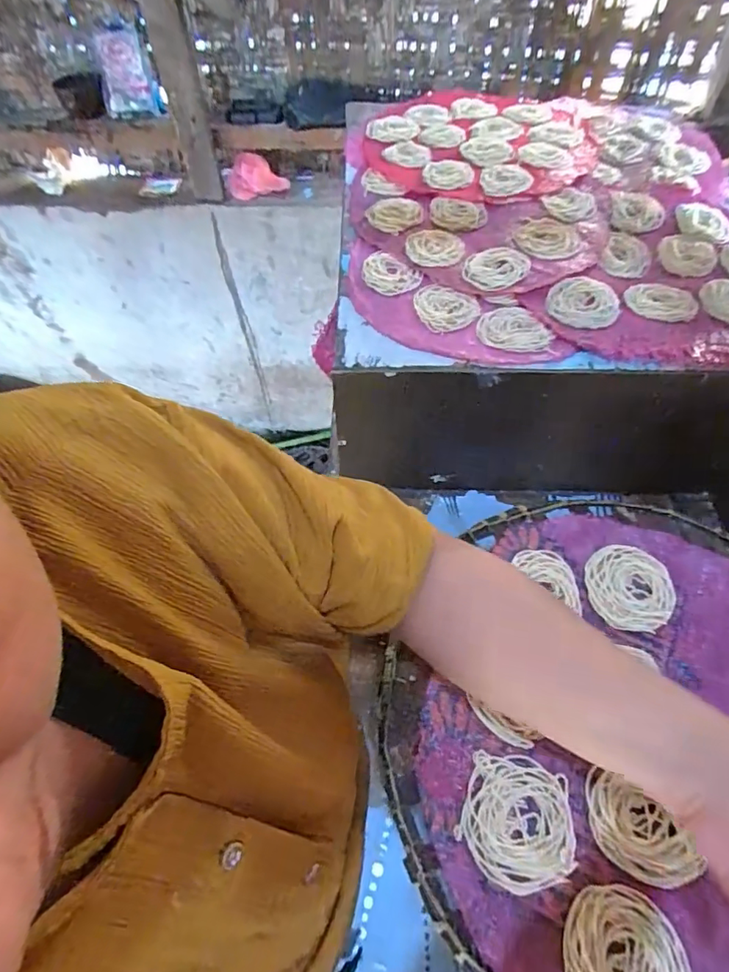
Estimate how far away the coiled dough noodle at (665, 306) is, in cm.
58.0
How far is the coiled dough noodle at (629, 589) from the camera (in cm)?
44.2
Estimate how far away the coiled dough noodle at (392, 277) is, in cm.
61.1
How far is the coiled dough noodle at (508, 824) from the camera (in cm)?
35.3
